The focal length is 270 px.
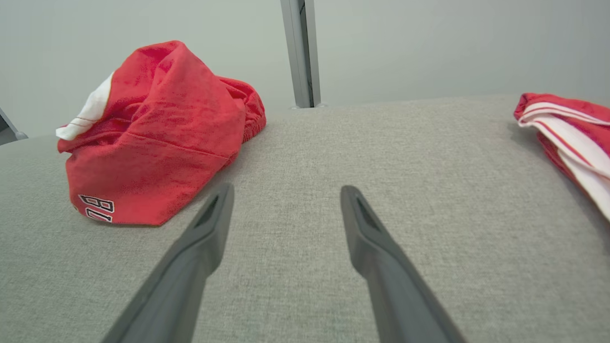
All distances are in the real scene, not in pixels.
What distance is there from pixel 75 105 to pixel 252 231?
87.3 cm

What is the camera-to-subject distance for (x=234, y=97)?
29.2 cm

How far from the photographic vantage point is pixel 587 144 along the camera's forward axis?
208 mm

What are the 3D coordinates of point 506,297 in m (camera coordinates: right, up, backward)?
(0.107, -0.067, -0.144)

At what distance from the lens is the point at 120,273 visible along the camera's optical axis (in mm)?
177

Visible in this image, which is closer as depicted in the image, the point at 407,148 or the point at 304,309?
the point at 304,309

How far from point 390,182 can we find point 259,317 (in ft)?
0.467

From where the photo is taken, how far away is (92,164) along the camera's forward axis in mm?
185

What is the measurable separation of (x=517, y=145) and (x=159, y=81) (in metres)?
0.319

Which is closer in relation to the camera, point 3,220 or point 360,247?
point 360,247

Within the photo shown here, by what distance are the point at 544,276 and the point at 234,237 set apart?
189mm

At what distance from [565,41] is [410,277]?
2.390ft

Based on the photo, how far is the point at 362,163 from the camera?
24.9 cm

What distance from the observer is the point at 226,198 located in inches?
3.72

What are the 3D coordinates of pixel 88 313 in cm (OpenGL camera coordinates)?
(-13.8, -9.0, -15.7)

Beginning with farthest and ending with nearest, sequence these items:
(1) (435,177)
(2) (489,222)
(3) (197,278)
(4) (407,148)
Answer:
1. (4) (407,148)
2. (1) (435,177)
3. (2) (489,222)
4. (3) (197,278)

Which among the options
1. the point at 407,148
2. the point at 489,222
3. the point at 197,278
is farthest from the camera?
the point at 407,148

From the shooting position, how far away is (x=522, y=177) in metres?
0.216

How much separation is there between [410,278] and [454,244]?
4.86 inches

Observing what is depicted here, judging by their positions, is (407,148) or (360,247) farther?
(407,148)

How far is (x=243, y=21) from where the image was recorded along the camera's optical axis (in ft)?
1.924

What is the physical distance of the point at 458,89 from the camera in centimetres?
61.6

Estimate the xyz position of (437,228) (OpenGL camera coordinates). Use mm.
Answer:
(87, -38, -182)
